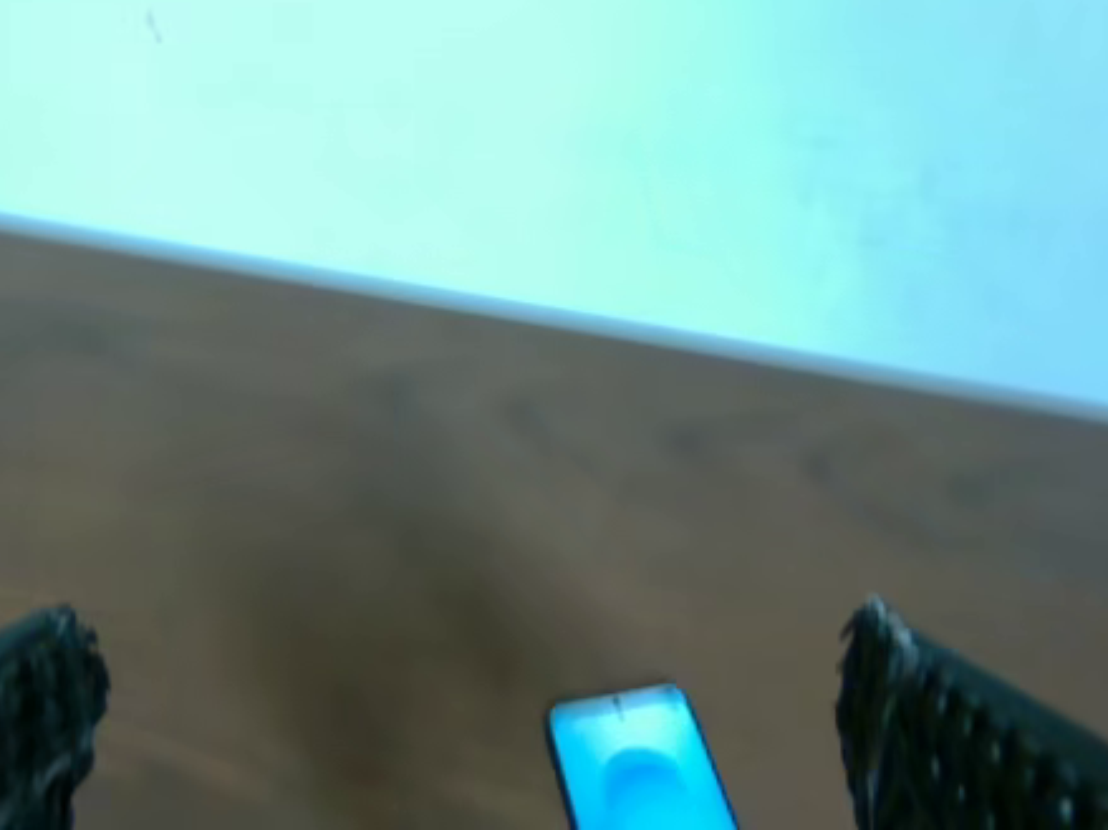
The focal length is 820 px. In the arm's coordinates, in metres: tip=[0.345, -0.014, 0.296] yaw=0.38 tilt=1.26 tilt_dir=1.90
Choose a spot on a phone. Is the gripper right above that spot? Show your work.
Phone: pixel (634, 765)
Spot straight below the gripper: below the picture
Gap right in the picture: about 0.120 m
Gap up in the picture: about 0.104 m
Picture right, in the arm's axes = (cos(yaw), sin(yaw)) = (cos(0.38), sin(0.38)) = (0.929, 0.371)
Picture up, in the arm's axes = (-sin(yaw), cos(yaw)) = (-0.371, 0.929)
Move = gap right * picture right + gap up * picture up = 0.120 * (0.929, 0.371) + 0.104 * (-0.371, 0.929) = (0.073, 0.141) m
Target = tip + move = (0.345, -0.014) + (0.073, 0.141) = (0.418, 0.127) m
Distance to move = sqrt(0.073^2 + 0.141^2) = 0.159 m
Lined up (within 0.02 m)? 0.159 >= 0.02, so no
